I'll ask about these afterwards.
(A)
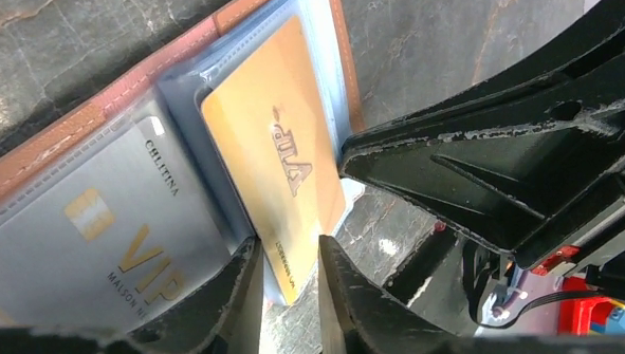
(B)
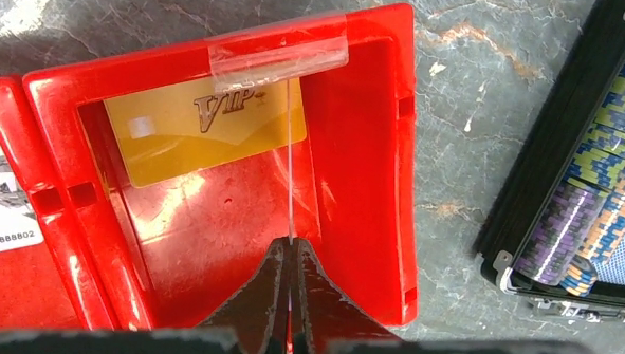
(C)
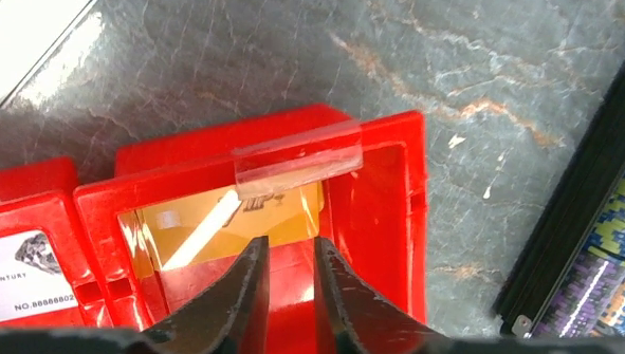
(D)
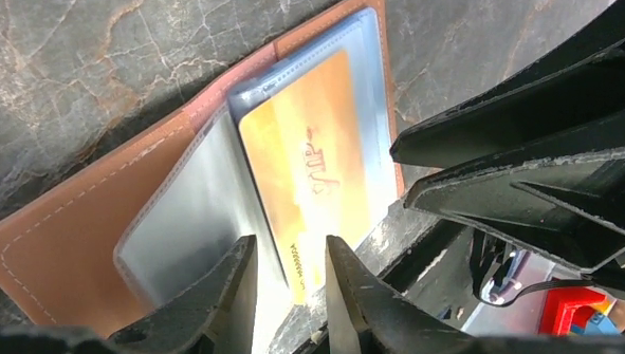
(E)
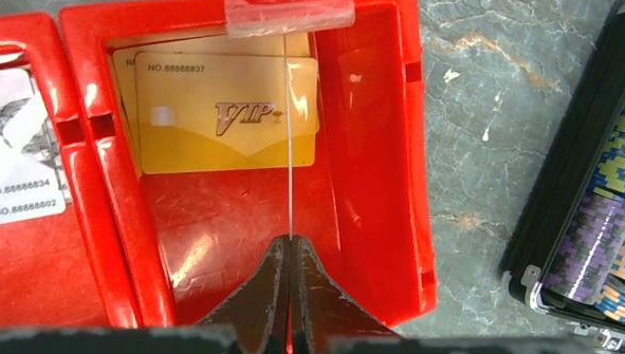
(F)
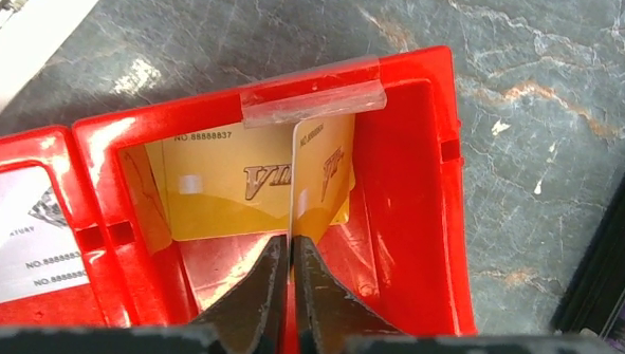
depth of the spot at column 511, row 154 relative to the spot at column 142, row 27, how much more The camera's distance to the spot at column 511, row 154 is greater than its distance to the spot at column 142, row 27 by 62 mm.
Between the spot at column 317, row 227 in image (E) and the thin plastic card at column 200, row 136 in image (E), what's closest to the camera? In the comparison between the spot at column 317, row 227 in image (E) and the thin plastic card at column 200, row 136 in image (E), the closer to the camera is the thin plastic card at column 200, row 136 in image (E).
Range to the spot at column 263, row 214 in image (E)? The camera is separated from the spot at column 263, row 214 in image (E) by 247 mm.
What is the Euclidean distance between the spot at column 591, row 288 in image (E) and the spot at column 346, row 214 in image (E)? The estimated distance from the spot at column 346, row 214 in image (E) to the spot at column 591, row 288 in image (E) is 166 mm.
